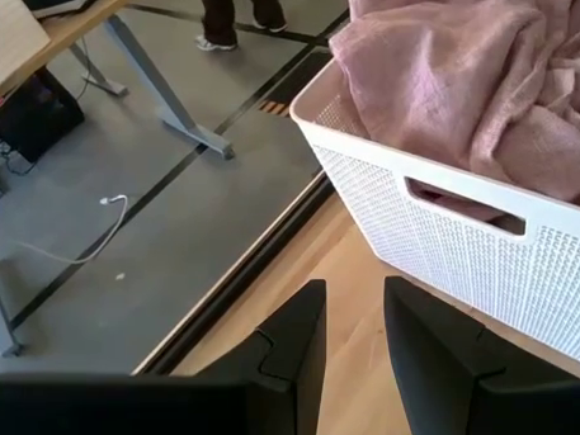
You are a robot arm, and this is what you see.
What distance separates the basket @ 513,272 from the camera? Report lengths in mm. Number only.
274
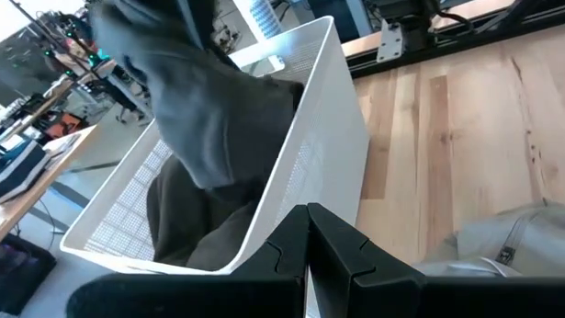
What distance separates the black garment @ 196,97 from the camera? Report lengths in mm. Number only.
283
